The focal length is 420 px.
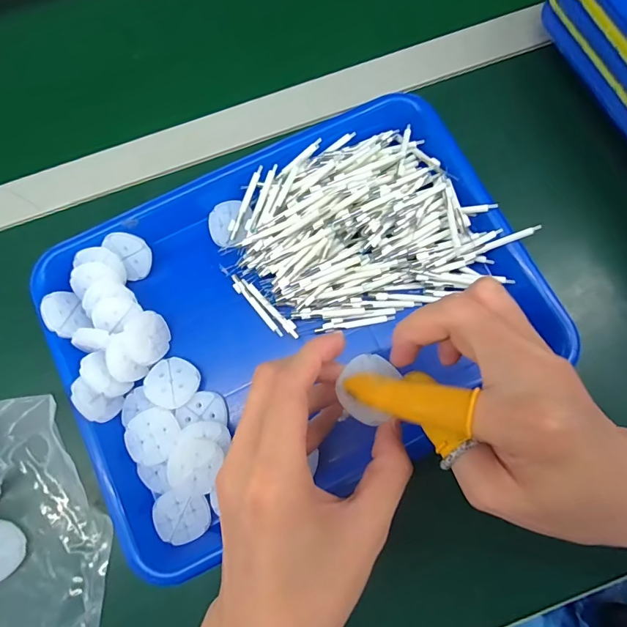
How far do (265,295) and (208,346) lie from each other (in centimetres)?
5.9

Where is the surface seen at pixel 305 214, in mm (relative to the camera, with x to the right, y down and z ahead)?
(-5, -70, 295)

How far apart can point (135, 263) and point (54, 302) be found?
60 millimetres

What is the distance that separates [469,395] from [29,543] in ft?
1.023

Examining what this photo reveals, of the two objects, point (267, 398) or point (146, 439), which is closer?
point (267, 398)

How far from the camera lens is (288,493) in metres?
0.173

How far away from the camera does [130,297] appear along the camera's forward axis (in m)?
0.300

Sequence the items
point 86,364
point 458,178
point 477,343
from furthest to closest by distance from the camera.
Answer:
point 458,178 → point 86,364 → point 477,343

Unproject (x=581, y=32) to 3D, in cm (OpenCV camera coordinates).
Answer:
(20.2, -21.1, 31.4)

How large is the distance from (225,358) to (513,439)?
0.209 meters

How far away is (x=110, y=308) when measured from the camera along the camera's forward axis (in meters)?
0.297

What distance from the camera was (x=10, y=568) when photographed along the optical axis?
0.283 meters

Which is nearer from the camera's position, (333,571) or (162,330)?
(333,571)

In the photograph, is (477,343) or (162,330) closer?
(477,343)

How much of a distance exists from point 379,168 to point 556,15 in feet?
0.618

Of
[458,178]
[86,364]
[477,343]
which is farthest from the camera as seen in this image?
[458,178]

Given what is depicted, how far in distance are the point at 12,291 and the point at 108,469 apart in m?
0.179

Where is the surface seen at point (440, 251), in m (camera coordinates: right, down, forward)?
(0.094, -0.046, 0.309)

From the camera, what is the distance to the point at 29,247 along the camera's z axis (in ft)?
1.131

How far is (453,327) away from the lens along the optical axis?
0.185m

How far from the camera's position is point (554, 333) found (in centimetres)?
29.2

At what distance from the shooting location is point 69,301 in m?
0.301

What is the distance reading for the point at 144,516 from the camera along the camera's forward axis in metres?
0.276
